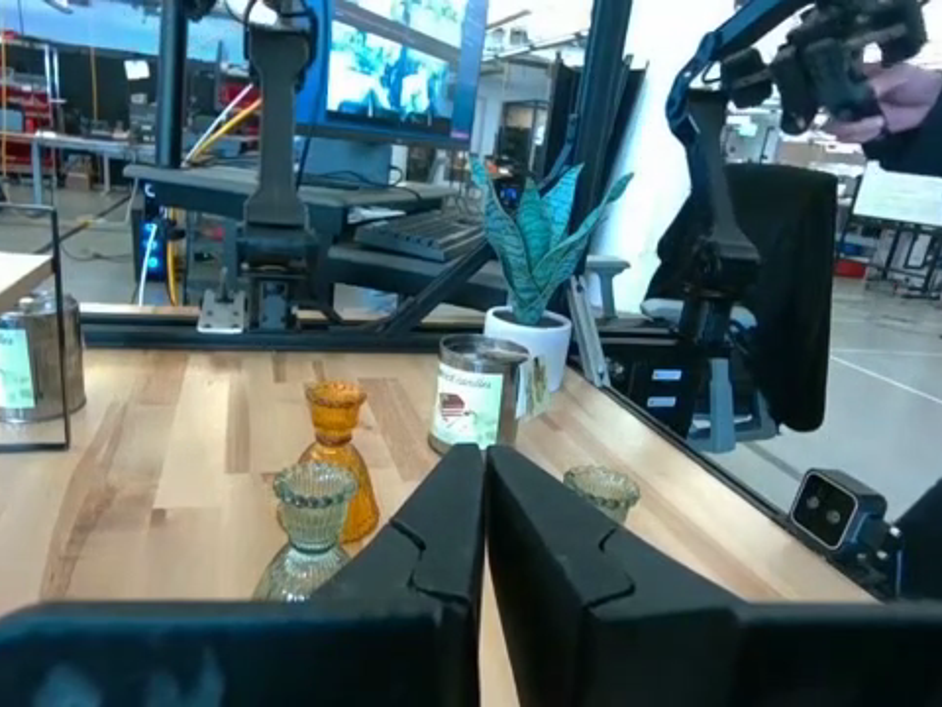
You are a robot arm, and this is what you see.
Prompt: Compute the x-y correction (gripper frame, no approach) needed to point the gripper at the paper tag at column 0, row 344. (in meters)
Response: Go 0.304 metres to the left and 0.083 metres down.

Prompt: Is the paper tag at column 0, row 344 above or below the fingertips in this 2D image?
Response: In the 2D image, the paper tag at column 0, row 344 is above the fingertips.

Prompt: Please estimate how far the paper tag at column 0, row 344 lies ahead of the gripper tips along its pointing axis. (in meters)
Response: About 0.313 metres, forward only.

